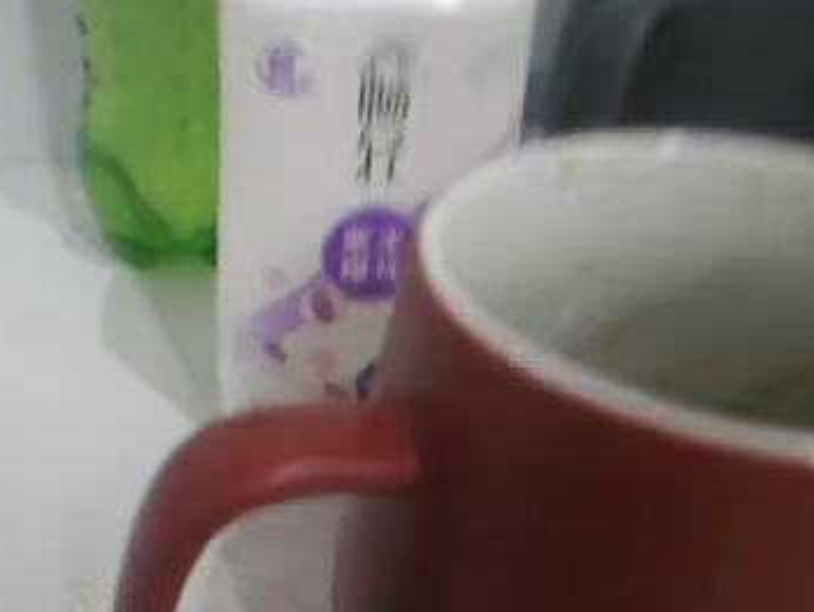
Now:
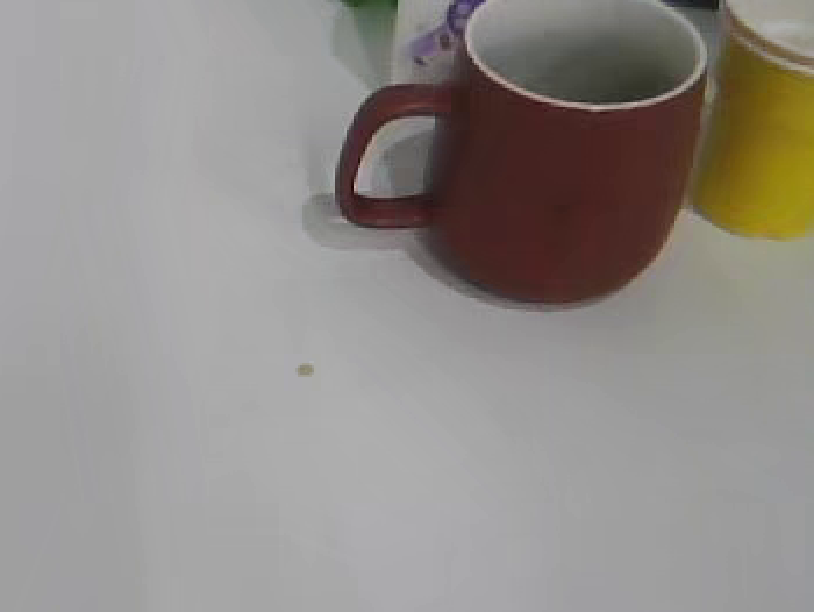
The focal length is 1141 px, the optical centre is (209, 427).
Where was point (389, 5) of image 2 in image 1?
[203, 257]
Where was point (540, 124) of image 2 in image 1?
[774, 516]
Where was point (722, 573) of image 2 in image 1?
out of view
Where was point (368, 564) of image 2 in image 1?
out of view
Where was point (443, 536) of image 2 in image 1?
out of view
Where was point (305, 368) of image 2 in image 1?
out of view
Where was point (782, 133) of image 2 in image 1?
out of view
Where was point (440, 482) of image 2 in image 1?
out of view
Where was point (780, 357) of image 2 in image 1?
out of view
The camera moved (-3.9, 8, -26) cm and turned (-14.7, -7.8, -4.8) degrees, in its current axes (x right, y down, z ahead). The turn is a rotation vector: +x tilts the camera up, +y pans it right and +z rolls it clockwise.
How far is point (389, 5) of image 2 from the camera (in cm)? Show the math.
Match in image 1: (203, 257)
Lens distortion: small
Corrected for the turn = (203, 257) rotated by (14.7, 7.8, 4.8) degrees = (394, -58)
Shift in y = -58 - 5 = -63 px
Pixels from centre = -58 - 427 = -485 px
Depth = (focal length · move down - pixels from centre · move ahead) / shift = (1141 · 8 - (-485) · (-26)) / (-63) = (9128 - 12610) / (-63) = -3482 / (-63) = 55.3 cm
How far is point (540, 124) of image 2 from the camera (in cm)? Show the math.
Match in image 1: (774, 516)
Lens distortion: small
Corrected for the turn = (774, 516) rotated by (14.7, 7.8, 4.8) degrees = (991, 275)
Shift in x = 991 - 540 = 451 px
Pixels from centre = 991 - 209 = 782 px
Depth = (focal length · move right - pixels from centre · move ahead) / shift = (1141 · (-3.9) - 782 · (-26)) / 451 = (-4449.9 - (-20332)) / 451 = 15882.1 / 451 = 35.2 cm
